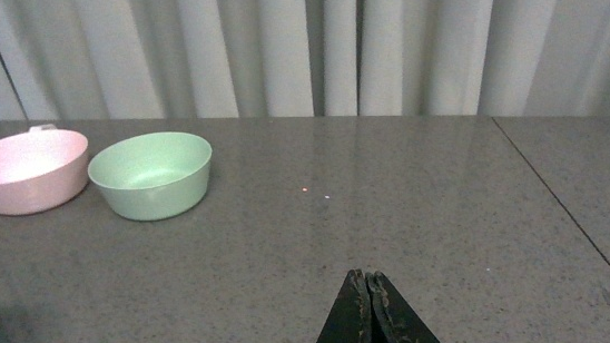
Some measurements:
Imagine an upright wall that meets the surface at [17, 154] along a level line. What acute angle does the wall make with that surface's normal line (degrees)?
59°
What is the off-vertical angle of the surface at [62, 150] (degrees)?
34°
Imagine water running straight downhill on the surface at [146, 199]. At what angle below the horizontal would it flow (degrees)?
74°
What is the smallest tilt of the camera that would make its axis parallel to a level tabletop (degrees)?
30°
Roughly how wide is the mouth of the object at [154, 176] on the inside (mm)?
115 millimetres
